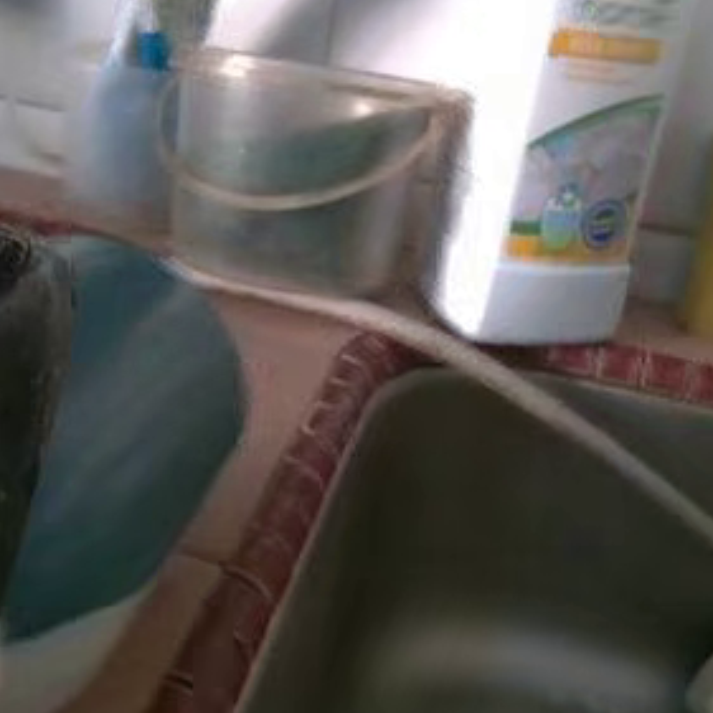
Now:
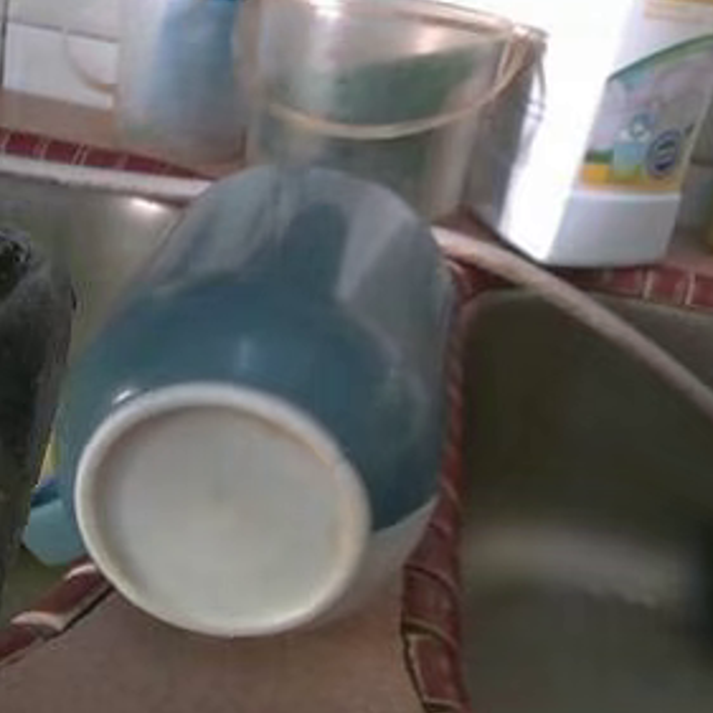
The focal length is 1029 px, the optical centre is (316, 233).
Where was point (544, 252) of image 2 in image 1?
[475, 329]
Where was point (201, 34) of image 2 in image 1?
[136, 104]
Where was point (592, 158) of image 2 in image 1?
[518, 229]
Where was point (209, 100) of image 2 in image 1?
[146, 170]
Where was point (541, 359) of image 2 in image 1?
[478, 442]
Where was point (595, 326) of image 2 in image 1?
[530, 408]
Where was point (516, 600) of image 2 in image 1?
[459, 704]
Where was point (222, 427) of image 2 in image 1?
out of view
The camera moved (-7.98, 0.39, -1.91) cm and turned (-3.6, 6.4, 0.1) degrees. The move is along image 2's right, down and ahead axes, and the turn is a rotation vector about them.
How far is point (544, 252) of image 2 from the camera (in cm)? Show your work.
Match in image 1: (475, 329)
Lens distortion: small
With the camera's turn undone = (475, 329) rotated by (3.6, -6.4, -0.1) degrees = (359, 263)
Shift in x = 359 - 544 = -185 px
Pixels from centre = 359 - 316 = 43 px
Depth = (focal length × move right - pixels from centre × move ahead) / shift = (1029 × (-7.98) - 43 × (-1.91)) / (-185) = (-8211.42 - (-82.13)) / (-185) = -8129.29 / (-185) = 43.9 cm
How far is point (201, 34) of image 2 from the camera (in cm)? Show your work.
Match in image 1: (136, 104)
Lens distortion: small
With the camera's turn undone = (136, 104) rotated by (3.6, -6.4, -0.1) degrees = (12, 34)
Shift in x = 12 - 201 = -189 px
Pixels from centre = 12 - 316 = -304 px
Depth = (focal length × move right - pixels from centre × move ahead) / shift = (1029 × (-7.98) - (-304) × (-1.91)) / (-189) = (-8211.42 - 580.64) / (-189) = -8792.06 / (-189) = 46.5 cm
